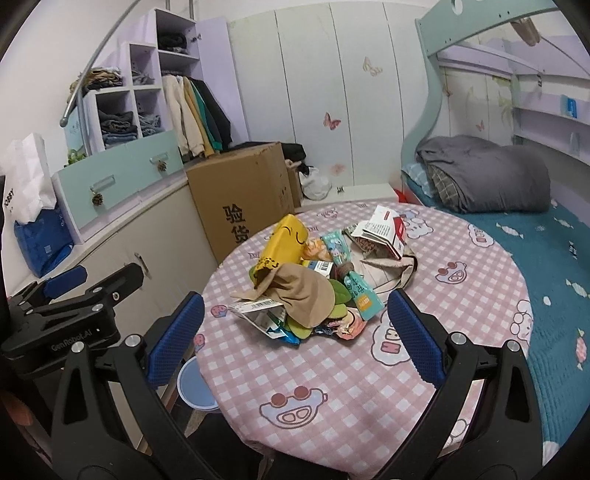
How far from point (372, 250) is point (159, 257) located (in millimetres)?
904

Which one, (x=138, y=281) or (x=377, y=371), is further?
(x=377, y=371)

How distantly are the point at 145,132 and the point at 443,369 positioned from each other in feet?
4.26

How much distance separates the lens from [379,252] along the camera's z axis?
31.2 centimetres

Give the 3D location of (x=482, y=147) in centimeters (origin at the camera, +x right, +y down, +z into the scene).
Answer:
(123.4, -52.8, 105.8)

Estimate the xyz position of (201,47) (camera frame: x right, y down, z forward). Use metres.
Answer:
(-0.715, -1.344, 1.195)

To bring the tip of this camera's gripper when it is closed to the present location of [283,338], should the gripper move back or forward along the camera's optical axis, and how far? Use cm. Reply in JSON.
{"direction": "forward", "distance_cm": 11.6}

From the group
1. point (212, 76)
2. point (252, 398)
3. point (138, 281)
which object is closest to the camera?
point (138, 281)

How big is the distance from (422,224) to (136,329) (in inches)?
39.95

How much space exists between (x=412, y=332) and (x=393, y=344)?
178 millimetres

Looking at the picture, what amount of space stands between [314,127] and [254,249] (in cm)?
129.7

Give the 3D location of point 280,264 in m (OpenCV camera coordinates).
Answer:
(-0.019, 0.043, 0.255)

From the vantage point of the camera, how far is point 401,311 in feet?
0.31

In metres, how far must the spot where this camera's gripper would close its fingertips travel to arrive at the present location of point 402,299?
0.06

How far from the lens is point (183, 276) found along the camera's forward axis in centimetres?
101.2

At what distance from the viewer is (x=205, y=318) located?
31.0cm

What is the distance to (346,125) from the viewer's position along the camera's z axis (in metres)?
1.47

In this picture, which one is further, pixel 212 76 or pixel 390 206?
pixel 212 76

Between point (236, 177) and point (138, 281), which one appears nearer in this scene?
point (138, 281)

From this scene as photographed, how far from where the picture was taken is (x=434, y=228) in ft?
1.35

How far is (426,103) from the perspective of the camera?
1258 millimetres

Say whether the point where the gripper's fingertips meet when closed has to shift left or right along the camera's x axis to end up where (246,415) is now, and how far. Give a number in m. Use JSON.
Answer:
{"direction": "left", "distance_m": 0.053}

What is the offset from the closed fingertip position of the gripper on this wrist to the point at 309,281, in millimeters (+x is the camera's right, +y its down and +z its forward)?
(14, 28, 136)

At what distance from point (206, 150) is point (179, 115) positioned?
273mm

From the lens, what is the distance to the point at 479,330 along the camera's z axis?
0.19m

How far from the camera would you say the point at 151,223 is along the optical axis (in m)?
0.83

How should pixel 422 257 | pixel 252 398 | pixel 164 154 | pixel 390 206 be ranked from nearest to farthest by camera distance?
pixel 252 398, pixel 422 257, pixel 390 206, pixel 164 154
